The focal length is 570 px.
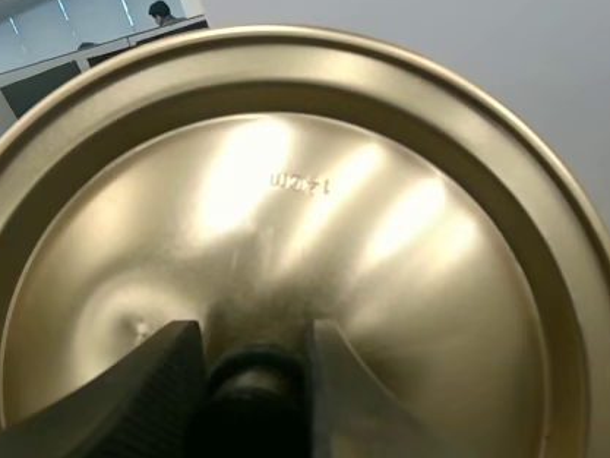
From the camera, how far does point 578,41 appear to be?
0.487 m

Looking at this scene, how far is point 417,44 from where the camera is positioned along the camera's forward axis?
0.551 meters

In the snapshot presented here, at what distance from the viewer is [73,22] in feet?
14.133

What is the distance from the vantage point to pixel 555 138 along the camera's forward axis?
53.8cm

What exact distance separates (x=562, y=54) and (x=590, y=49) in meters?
0.023

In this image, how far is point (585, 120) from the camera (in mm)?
517

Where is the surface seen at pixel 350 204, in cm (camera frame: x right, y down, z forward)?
(1.2, -0.7, 14.7)

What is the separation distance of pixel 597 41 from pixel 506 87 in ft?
0.283

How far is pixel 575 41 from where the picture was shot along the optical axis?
1.599 ft

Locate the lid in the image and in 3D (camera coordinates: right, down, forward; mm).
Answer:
(277, 218), at (-7, -3, 146)

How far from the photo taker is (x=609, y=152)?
1.715ft

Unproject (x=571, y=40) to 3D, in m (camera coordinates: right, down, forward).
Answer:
(0.235, -0.167, 0.489)

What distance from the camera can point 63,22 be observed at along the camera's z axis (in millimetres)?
4297
